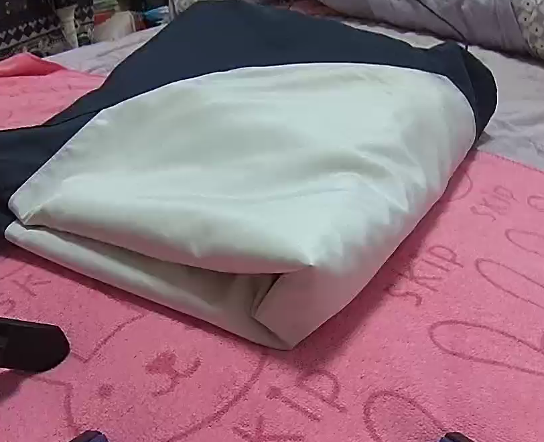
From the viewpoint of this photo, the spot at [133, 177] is 0.215m away.
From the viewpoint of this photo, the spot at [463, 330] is 0.192m away.
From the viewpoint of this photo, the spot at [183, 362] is 0.174m away.
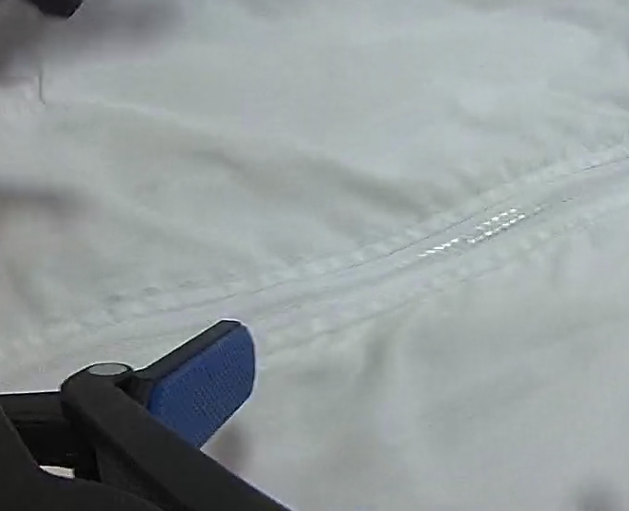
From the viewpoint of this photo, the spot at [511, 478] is 0.184m away.
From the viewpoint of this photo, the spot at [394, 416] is 0.196m away.
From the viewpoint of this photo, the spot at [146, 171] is 0.247m away.
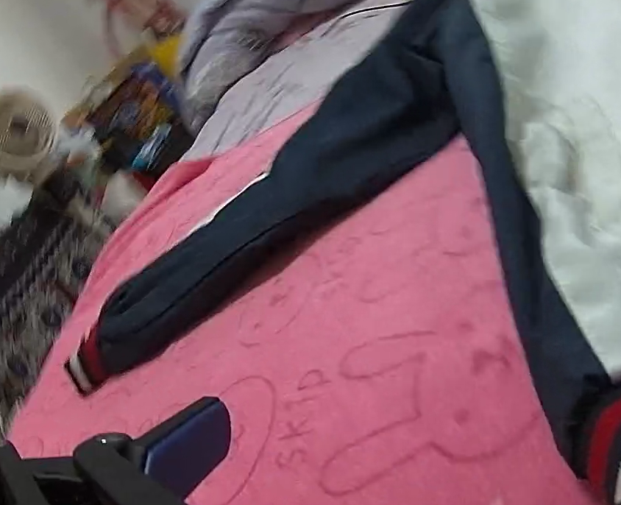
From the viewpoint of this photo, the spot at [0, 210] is 1.713m away.
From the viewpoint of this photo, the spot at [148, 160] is 1.912m away.
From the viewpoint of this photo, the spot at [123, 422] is 0.345m away.
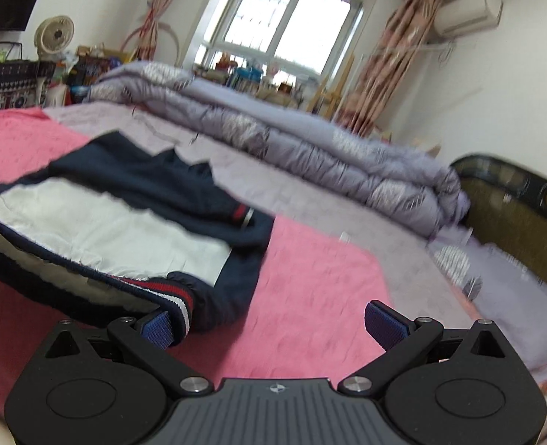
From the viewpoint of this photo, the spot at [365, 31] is 2.104m away.
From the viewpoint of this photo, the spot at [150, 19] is 1.987m away.
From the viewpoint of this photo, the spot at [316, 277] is 0.473m away.
